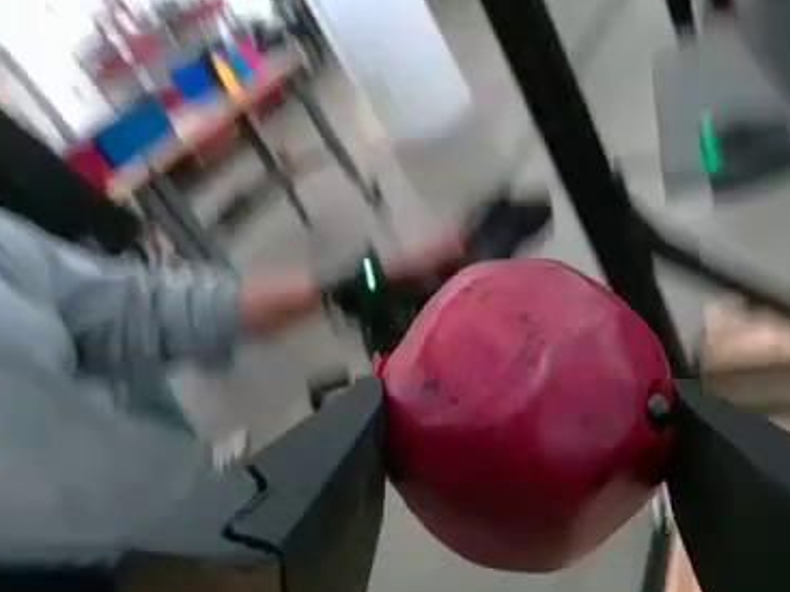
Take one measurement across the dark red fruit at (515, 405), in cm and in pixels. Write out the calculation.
True span: about 4.3 cm
Edge pixels: (423, 313), (630, 520)
Span in the image = sqrt((630 - 423)^2 + (520 - 313)^2) = 293 px
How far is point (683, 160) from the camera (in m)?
1.045
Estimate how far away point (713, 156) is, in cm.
100.5
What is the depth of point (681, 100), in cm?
121.9
